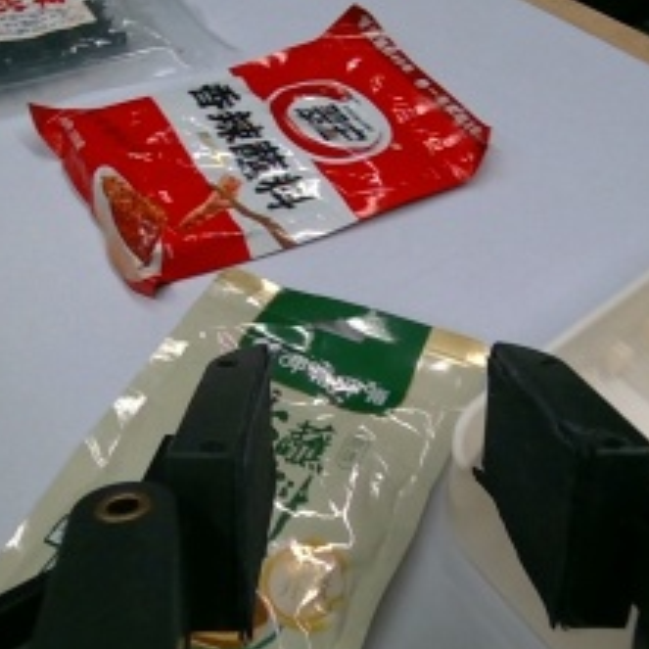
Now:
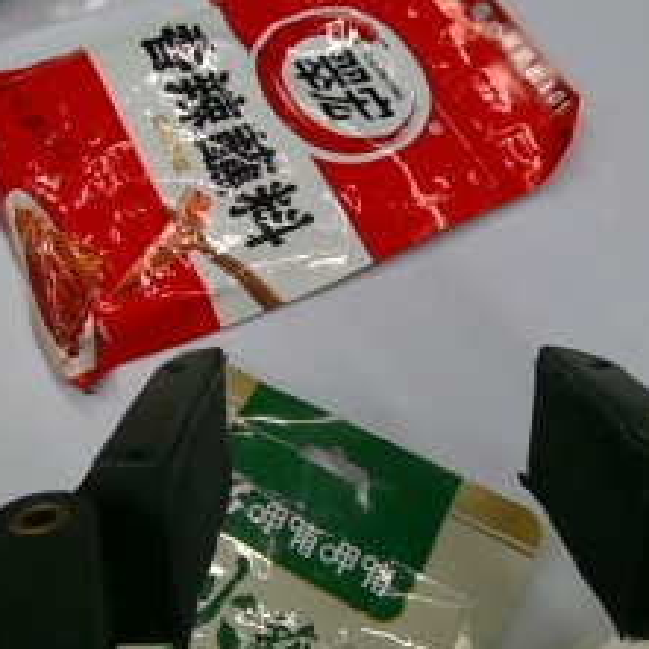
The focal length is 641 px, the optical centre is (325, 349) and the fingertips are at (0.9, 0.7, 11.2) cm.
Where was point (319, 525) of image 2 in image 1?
[331, 367]
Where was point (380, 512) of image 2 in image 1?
[373, 355]
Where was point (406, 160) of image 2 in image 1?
[376, 163]
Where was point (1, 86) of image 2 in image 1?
[90, 111]
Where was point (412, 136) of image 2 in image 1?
[380, 150]
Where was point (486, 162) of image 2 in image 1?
[431, 165]
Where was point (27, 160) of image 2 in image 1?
[110, 151]
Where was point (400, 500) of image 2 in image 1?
[388, 347]
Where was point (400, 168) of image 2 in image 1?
[373, 168]
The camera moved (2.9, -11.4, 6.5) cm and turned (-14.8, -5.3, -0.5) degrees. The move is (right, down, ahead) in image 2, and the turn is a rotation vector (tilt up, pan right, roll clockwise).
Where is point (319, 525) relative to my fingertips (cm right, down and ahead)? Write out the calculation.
Match in image 1: (331, 367)
Lens distortion: small
Without the rotation = (331, 367) rotated by (14.8, 5.3, 0.5) degrees = (392, 199)
Parallax in y = 199 - 525 = -326 px
Pixels from centre = 199 - 349 = -150 px
Depth = (focal length × move down - pixels from centre × move ahead) / parallax = (641 × (-11.4) - (-150) × 6.5) / (-326) = (-7307.4 - (-975)) / (-326) = -6332.4 / (-326) = 19.4 cm
Right of the camera = (x - centre x) × depth / focal length = (319 - 325) × 19.4 / 641 = -0.2 cm
Down from the camera = (y - centre y) × depth / focal length = (525 - 349) × 19.4 / 641 = 5.3 cm
Offset = (right, down, depth) - fingertips = (-0.2, 5.3, 19.4) - (0.9, 0.7, 11.2) = (-1.1, 4.6, 8.2) cm
Between the fingers? no
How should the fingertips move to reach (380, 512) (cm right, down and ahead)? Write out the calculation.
Match in image 1: (373, 355)
Lens distortion: small
Without the rotation = (373, 355) rotated by (14.8, 5.3, 0.5) degrees = (437, 186)
Parallax in y = 186 - 512 = -326 px
Pixels from centre = 186 - 349 = -163 px
Depth = (focal length × move down - pixels from centre × move ahead) / parallax = (641 × (-11.4) - (-163) × 6.5) / (-326) = (-7307.4 - (-1059.5)) / (-326) = -6247.9 / (-326) = 19.2 cm
Right of the camera = (x - centre x) × depth / focal length = (380 - 325) × 19.2 / 641 = 1.6 cm
Down from the camera = (y - centre y) × depth / focal length = (512 - 349) × 19.2 / 641 = 4.9 cm
Offset = (right, down, depth) - fingertips = (1.6, 4.9, 19.2) - (0.9, 0.7, 11.2) = (0.7, 4.2, 8.0) cm
Between the fingers? no
